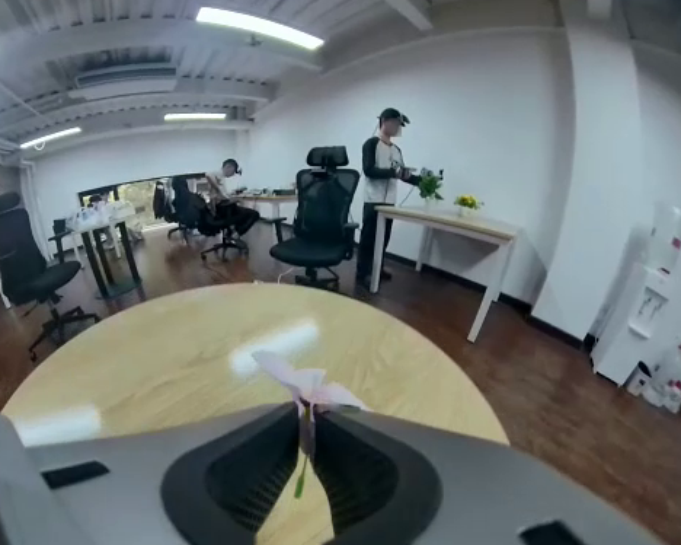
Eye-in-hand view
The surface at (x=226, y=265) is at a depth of 239.7 cm.
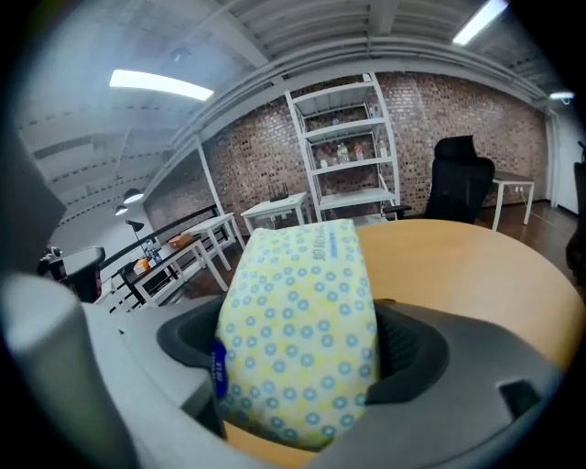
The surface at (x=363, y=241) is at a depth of 46.6 cm.
